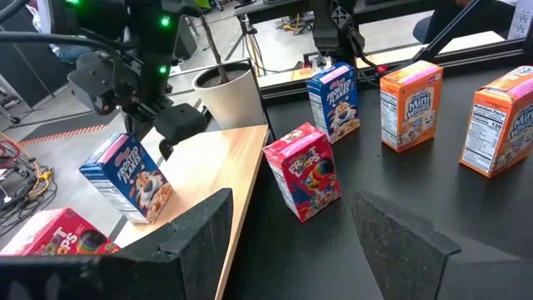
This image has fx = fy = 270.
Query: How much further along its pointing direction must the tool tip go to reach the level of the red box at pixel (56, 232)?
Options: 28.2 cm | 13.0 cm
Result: 13.0 cm
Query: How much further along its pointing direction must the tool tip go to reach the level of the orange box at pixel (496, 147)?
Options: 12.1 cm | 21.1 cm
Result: 21.1 cm
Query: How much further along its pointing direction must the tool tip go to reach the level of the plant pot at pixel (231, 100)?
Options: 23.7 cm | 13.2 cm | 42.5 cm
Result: 42.5 cm
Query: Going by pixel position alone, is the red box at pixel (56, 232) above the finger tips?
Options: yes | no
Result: no
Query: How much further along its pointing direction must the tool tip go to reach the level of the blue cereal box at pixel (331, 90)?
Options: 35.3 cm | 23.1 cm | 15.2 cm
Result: 35.3 cm
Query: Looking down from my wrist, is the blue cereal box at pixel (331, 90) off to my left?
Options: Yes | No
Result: No
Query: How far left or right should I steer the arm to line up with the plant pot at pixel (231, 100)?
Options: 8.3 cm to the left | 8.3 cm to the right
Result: 8.3 cm to the left
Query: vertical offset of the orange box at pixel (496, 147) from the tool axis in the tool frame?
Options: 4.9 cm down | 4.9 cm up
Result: 4.9 cm down
